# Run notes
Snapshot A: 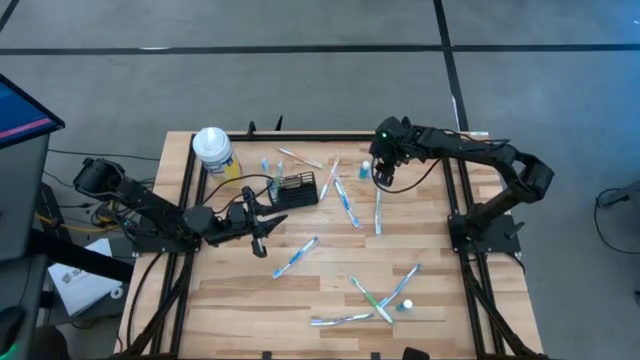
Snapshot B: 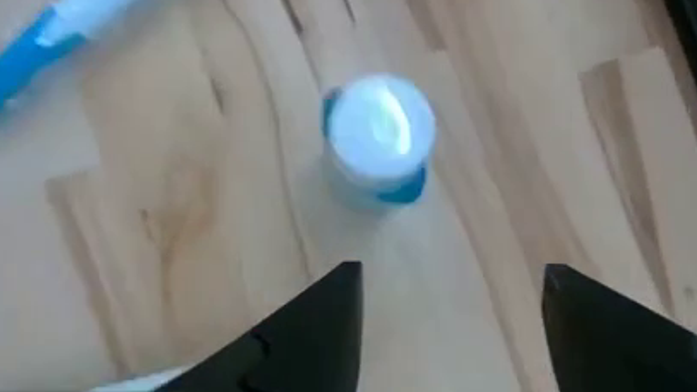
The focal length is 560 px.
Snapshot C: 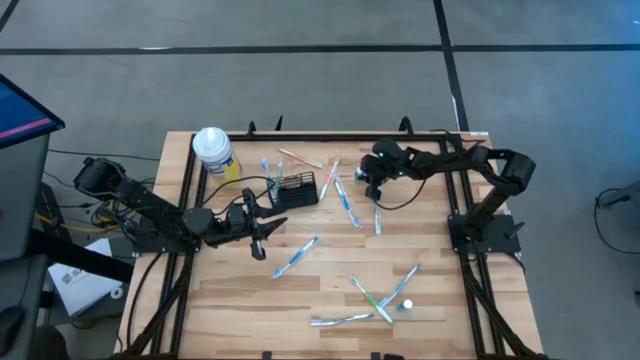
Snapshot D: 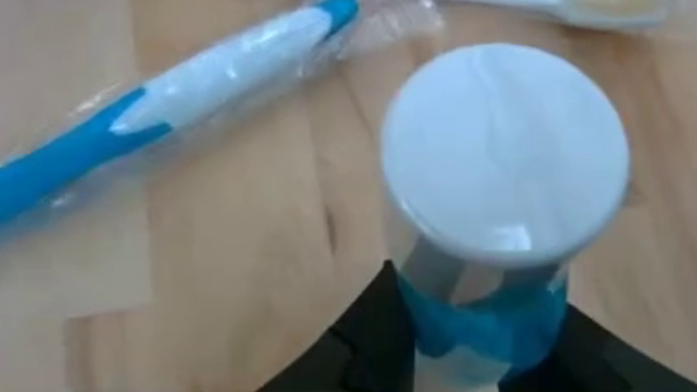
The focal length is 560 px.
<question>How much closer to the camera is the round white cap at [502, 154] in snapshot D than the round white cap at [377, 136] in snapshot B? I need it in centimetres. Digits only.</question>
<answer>6.1</answer>
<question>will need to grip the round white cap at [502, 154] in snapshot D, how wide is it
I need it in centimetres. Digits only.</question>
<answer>2.5</answer>
